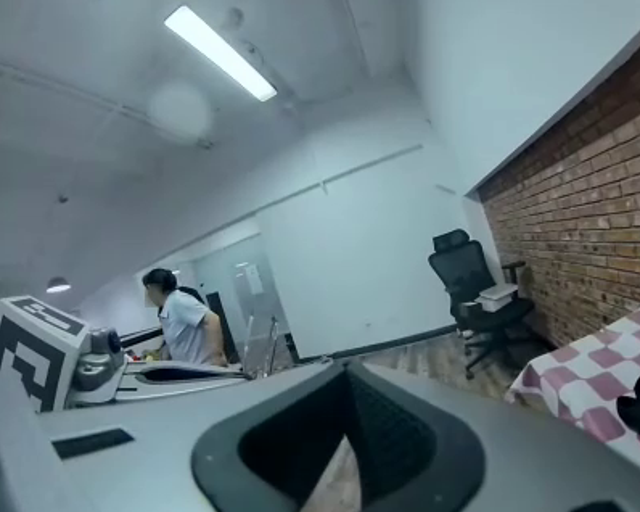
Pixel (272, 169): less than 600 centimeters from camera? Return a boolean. true
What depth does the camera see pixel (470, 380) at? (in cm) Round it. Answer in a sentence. Along the camera's viewing axis, pixel (470, 380) is 151 centimeters out.
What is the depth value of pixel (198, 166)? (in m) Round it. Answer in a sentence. Measured from the camera, pixel (198, 166) is 3.54 meters away.
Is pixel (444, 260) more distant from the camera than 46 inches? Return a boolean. true
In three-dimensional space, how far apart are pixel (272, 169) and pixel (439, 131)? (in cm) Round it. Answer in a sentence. Pixel (272, 169) and pixel (439, 131) are 208 centimeters apart.
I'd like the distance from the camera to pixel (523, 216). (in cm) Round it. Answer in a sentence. From where the picture was taken, pixel (523, 216) is about 133 centimeters away.
